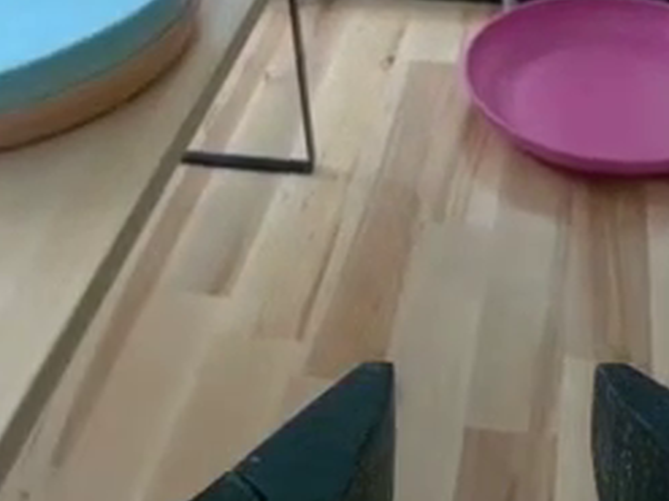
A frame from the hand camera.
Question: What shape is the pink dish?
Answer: The pink dish is round.

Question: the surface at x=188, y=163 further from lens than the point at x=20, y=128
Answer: Yes.

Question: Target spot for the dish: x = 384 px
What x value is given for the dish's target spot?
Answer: The given x value is 384 px.

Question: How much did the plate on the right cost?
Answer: Can't tell from the photo.

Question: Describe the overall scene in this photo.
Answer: A wooden surface made of joined strips in light and darker tones fills most of the view, with a pink dish at the upper right and round blue and brown items at the upper left. A thin dark metal frame stands near the top left. Two dark gripper fingers reach in from the bottom edge.

